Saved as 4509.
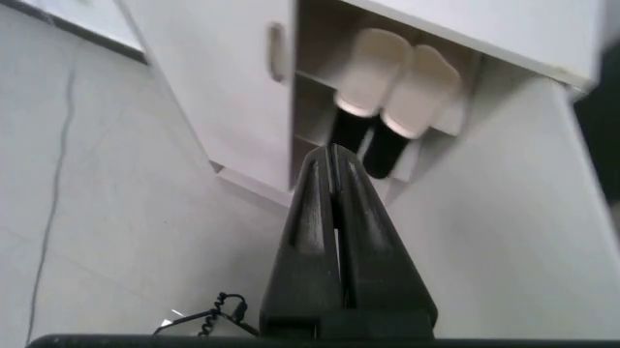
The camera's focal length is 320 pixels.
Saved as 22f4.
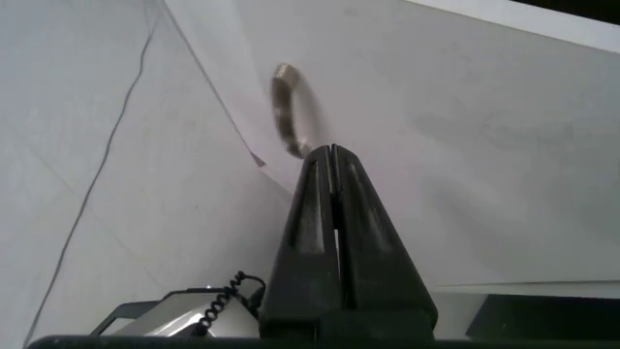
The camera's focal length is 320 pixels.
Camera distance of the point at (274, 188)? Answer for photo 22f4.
91.5 cm

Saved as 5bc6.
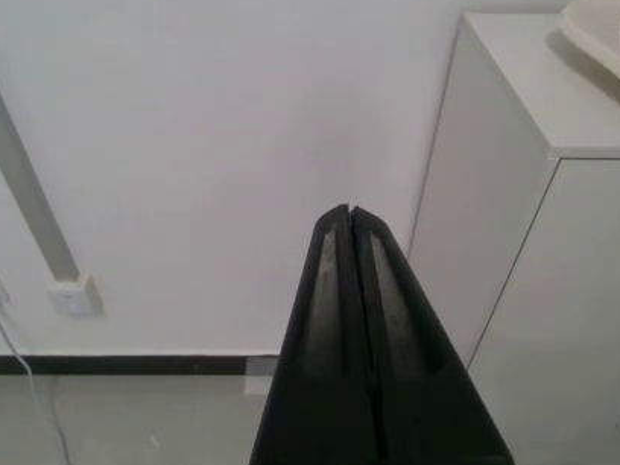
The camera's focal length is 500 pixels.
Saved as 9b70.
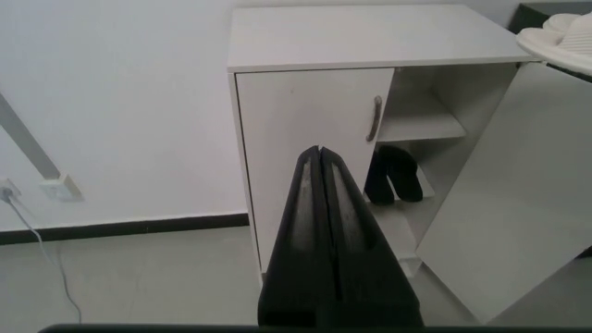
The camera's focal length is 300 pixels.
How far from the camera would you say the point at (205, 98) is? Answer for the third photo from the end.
102.7 cm

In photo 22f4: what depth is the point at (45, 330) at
87.2 cm

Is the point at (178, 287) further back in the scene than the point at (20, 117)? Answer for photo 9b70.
Yes

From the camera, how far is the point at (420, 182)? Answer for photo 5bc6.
68.2 cm

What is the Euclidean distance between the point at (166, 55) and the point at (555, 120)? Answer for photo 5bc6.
40.4 cm

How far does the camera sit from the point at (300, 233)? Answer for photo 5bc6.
74.0 cm

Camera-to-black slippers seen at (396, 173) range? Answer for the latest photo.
82.0 cm

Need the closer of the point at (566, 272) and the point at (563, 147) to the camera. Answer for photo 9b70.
The point at (563, 147)

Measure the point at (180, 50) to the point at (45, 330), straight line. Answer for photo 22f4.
94.2 cm

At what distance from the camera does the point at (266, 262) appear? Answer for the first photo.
97.1 cm

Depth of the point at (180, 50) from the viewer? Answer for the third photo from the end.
109.9 cm

